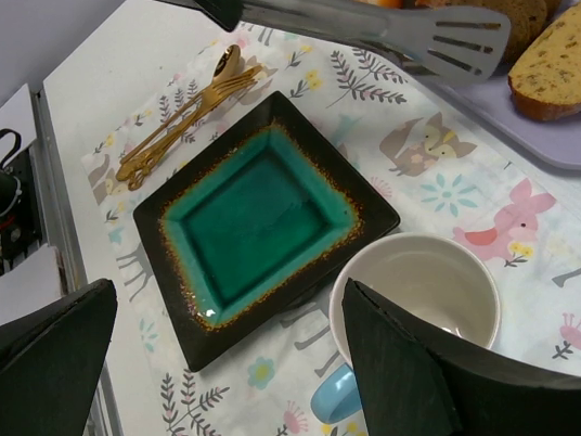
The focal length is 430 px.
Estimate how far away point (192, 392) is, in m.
0.371
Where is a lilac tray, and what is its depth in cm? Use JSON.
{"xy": [564, 143], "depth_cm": 29.7}
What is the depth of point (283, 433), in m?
0.319
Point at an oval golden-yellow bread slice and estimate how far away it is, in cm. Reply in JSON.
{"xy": [552, 78], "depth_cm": 29.7}
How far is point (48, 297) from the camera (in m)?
0.517
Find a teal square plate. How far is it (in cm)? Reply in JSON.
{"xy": [267, 214], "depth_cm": 39.6}
